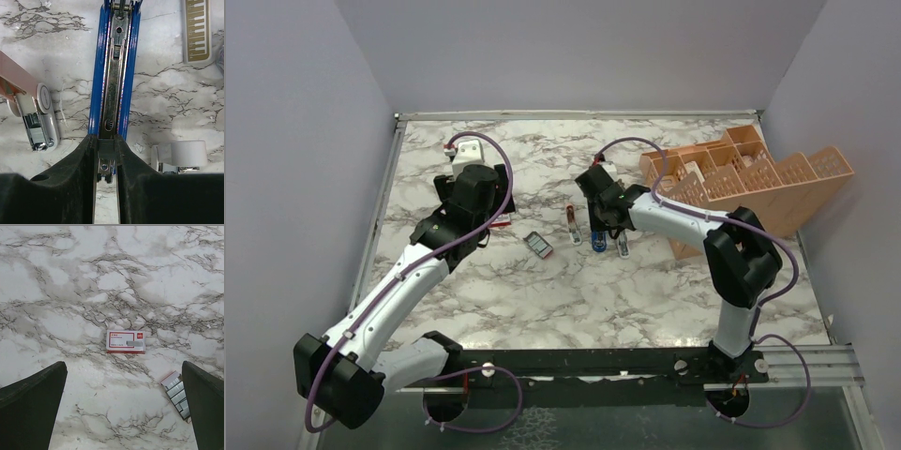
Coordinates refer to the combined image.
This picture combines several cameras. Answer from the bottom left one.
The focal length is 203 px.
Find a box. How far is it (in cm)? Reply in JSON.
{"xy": [125, 341], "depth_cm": 34.8}
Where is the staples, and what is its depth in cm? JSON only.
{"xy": [176, 393], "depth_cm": 34.6}
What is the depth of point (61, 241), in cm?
39.8
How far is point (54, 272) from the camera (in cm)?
38.4
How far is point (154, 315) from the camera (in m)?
0.379
